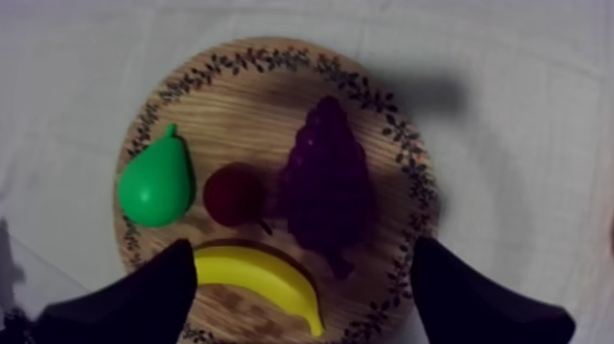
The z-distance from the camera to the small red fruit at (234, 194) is 26.3 centimeters.
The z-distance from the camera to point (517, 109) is 26.2 centimeters.
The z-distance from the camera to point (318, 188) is 24.0 centimeters.
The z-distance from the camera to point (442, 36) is 27.4 centimeters.
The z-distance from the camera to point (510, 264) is 26.2 centimeters.
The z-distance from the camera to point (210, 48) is 31.2 centimeters.
